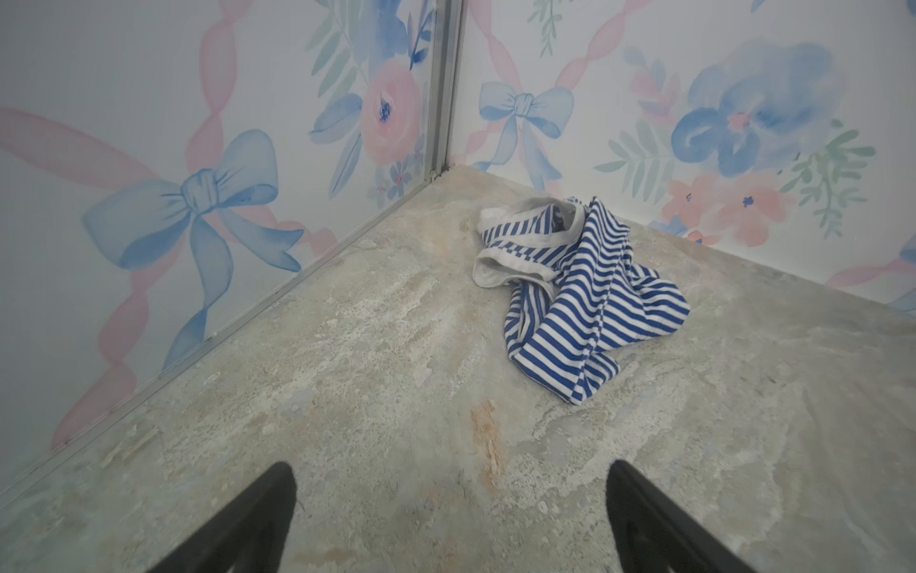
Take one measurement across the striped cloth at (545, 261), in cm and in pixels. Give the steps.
Physical size ≈ 18.1 cm
Opposite edges: (504, 207), (613, 348)
Apparent size = √((613 - 504)² + (348 - 207)²) = 178 px
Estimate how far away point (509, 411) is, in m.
0.23
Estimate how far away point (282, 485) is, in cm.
8.6
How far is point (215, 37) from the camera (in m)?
0.22
